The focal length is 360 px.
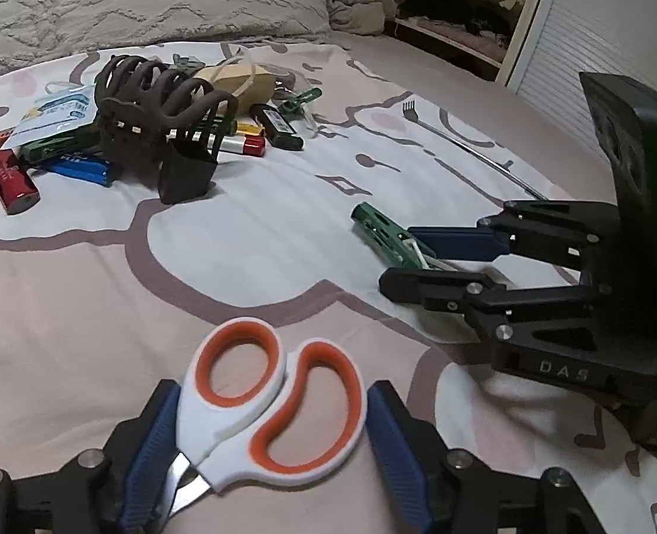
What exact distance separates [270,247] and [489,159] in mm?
312

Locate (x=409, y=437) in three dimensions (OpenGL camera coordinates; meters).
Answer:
(0.022, -0.043, -0.085)

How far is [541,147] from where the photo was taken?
1.985 ft

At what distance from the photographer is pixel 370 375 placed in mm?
128

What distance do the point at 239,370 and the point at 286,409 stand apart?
0.022 m

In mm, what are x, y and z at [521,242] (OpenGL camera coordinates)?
(104, 15, -174)

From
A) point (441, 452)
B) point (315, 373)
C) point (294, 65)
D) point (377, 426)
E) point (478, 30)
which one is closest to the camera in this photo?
point (441, 452)

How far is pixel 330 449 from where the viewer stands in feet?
0.341

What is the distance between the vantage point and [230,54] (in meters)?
0.374

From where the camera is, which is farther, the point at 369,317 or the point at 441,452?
the point at 369,317

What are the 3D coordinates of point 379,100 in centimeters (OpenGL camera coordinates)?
(6.8, 20.6, -41.5)

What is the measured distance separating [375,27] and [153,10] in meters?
0.848

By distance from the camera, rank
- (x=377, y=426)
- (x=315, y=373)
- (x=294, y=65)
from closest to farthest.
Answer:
(x=377, y=426) → (x=315, y=373) → (x=294, y=65)

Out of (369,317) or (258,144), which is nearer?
(369,317)

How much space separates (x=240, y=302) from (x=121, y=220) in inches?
3.05

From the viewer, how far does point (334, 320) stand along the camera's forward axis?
14.3 centimetres

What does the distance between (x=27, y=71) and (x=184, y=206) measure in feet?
0.920

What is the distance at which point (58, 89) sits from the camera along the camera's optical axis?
237mm

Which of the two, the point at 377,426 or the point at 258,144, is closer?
the point at 377,426

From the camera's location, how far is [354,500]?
94 millimetres

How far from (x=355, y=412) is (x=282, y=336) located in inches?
1.53

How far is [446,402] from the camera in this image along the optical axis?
0.128m

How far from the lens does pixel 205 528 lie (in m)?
0.076
